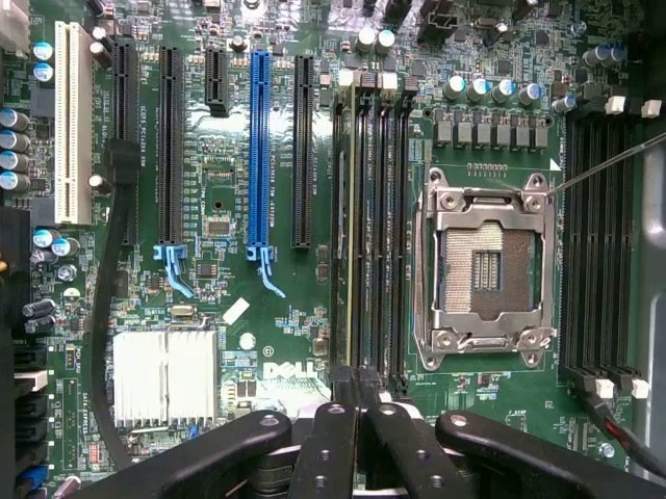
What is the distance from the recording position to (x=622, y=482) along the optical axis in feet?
0.25

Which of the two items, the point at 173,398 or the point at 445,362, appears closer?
the point at 173,398

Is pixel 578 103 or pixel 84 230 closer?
pixel 84 230

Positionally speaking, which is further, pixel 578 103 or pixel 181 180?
pixel 578 103

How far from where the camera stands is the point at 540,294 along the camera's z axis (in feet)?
0.71

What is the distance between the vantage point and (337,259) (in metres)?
0.20

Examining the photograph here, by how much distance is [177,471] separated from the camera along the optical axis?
3.12 inches

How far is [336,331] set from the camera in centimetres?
20.5

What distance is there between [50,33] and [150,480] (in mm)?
206

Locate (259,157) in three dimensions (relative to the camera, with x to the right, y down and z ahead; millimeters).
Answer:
(-35, -46, 196)

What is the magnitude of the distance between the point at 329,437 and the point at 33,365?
6.47 inches

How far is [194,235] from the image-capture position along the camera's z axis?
0.649 feet

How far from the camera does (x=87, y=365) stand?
193 millimetres

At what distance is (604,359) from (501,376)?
59mm

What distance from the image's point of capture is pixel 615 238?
0.22 m

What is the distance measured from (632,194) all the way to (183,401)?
258 mm

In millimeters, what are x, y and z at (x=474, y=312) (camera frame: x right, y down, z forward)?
(74, 30, 212)

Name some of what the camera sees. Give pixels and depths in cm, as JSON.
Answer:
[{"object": "socket", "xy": [484, 265], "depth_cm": 21.4}]
